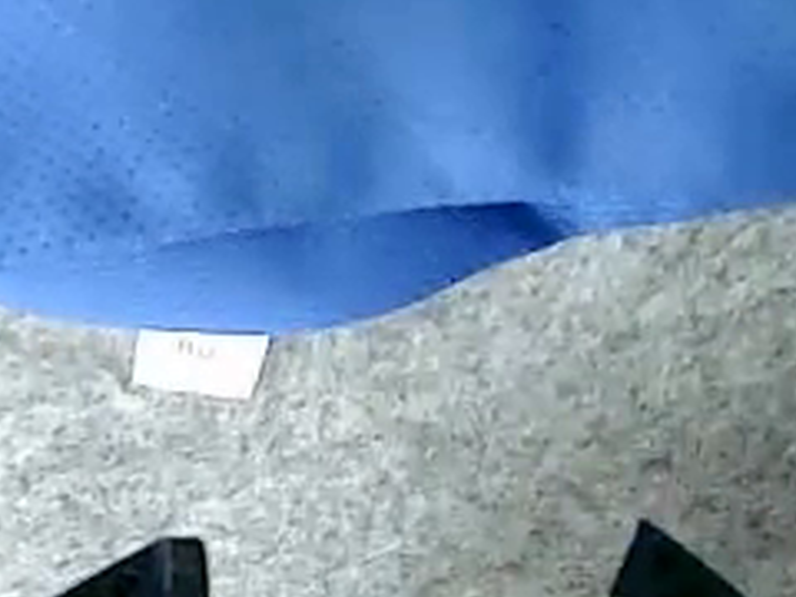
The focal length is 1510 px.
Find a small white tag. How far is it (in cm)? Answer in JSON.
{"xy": [203, 363], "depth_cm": 16.4}
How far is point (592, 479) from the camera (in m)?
0.173
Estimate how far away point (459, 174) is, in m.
0.146
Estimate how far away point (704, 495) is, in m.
0.175
